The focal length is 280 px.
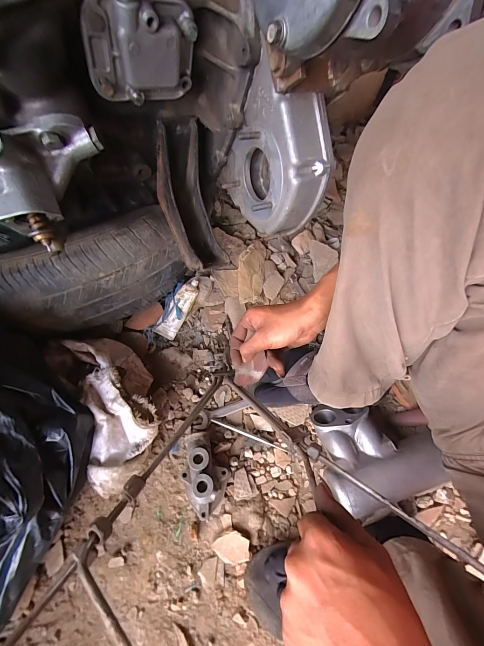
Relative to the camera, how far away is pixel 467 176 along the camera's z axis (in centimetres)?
13.5

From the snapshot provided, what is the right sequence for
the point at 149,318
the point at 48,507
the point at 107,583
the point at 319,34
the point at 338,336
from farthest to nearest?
the point at 149,318 → the point at 107,583 → the point at 48,507 → the point at 338,336 → the point at 319,34

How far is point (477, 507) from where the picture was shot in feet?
1.054

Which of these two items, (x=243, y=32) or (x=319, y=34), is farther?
(x=243, y=32)

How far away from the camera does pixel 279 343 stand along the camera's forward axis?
0.361 meters

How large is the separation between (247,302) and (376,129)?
0.436m

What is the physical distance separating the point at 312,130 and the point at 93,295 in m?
0.387

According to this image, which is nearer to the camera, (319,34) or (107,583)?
(319,34)

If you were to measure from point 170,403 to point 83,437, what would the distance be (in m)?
0.144

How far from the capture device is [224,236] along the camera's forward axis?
25.11 inches

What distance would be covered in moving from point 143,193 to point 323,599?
22.01 inches

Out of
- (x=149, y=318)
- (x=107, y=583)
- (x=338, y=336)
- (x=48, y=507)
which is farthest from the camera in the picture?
(x=149, y=318)

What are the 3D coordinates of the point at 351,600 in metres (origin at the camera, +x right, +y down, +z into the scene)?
(0.062, 0.156, 0.160)

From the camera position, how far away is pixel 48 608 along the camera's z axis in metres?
0.392

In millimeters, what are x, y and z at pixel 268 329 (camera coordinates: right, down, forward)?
(34, 9, 361)

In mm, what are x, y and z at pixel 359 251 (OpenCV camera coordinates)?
(88, -54, 212)

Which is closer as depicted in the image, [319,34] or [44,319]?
[319,34]

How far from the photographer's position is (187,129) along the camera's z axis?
40.4 centimetres

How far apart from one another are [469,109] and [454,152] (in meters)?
0.016

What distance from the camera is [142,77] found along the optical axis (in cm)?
30.2

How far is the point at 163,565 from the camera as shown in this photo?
0.418 meters

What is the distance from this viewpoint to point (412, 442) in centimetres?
45.7

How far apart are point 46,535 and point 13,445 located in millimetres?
160
